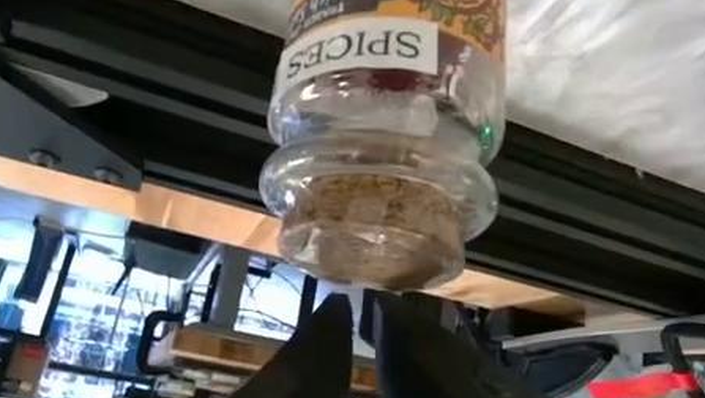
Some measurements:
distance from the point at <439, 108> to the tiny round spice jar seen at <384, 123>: 0.01 metres
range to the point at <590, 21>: 0.11 metres
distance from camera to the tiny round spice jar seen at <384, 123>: 0.08 metres
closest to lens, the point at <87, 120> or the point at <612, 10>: The point at <612, 10>
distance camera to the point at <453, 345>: 0.08 metres
